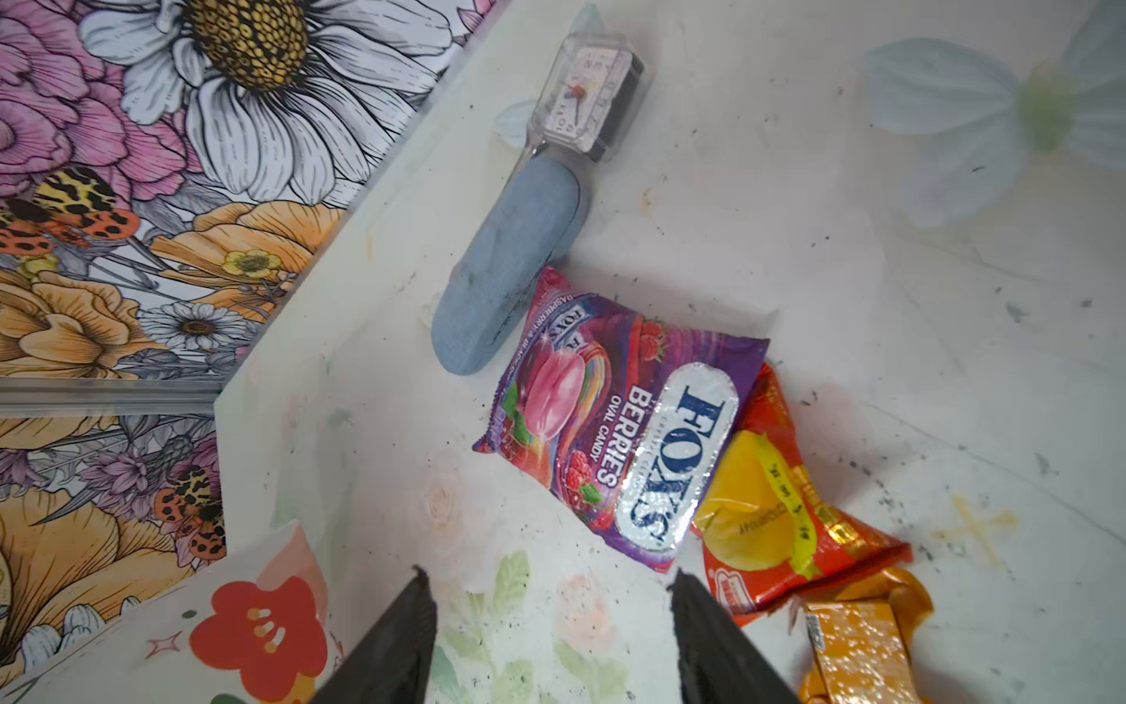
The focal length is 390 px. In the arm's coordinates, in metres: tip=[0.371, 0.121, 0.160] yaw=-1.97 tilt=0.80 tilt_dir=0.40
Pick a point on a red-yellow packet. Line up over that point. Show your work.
Red-yellow packet: pixel (775, 524)
Spot straight below the gripper: (698, 494)
Error right in the image ~ 0.033 m
Error up in the image ~ -0.007 m
Image right, in the arm's axes = (cos(yaw), sin(yaw)) = (cos(-1.97), sin(-1.97)) = (-0.389, -0.921)
Image up, in the arm's axes = (-sin(yaw), cos(yaw)) = (0.921, -0.389)
Move = error right * image right + error up * image up = 0.033 * (-0.389, -0.921) + (-0.007) * (0.921, -0.389) = (-0.019, -0.028) m
Target = tip + move = (0.371, 0.121) + (-0.019, -0.028) = (0.352, 0.093) m
Distance to move = sqrt((-0.019)**2 + (-0.028)**2) = 0.034 m
Lined up already (within 0.02 m)? 0.034 >= 0.02, so no
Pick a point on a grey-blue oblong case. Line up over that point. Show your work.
Grey-blue oblong case: pixel (512, 268)
Spot straight below the gripper: (698, 494)
Error right in the image ~ -0.115 m
Error up in the image ~ 0.125 m
Image right, in the arm's axes = (cos(yaw), sin(yaw)) = (cos(-1.97), sin(-1.97)) = (-0.389, -0.921)
Image up, in the arm's axes = (-sin(yaw), cos(yaw)) = (0.921, -0.389)
Move = error right * image right + error up * image up = -0.115 * (-0.389, -0.921) + 0.125 * (0.921, -0.389) = (0.160, 0.057) m
Target = tip + move = (0.371, 0.121) + (0.160, 0.057) = (0.531, 0.178) m
Distance to move = sqrt(0.160**2 + 0.057**2) = 0.170 m
Lined up already (within 0.02 m)? 0.170 >= 0.02, so no
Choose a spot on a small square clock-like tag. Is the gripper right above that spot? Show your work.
Small square clock-like tag: pixel (585, 91)
Spot straight below the gripper: (698, 494)
Error right in the image ~ -0.060 m
Error up in the image ~ 0.220 m
Image right, in the arm's axes = (cos(yaw), sin(yaw)) = (cos(-1.97), sin(-1.97)) = (-0.389, -0.921)
Image up, in the arm's axes = (-sin(yaw), cos(yaw)) = (0.921, -0.389)
Move = error right * image right + error up * image up = -0.060 * (-0.389, -0.921) + 0.220 * (0.921, -0.389) = (0.226, -0.030) m
Target = tip + move = (0.371, 0.121) + (0.226, -0.030) = (0.597, 0.091) m
Distance to move = sqrt(0.226**2 + (-0.030)**2) = 0.228 m
Lined up (within 0.02 m)? 0.228 >= 0.02, so no
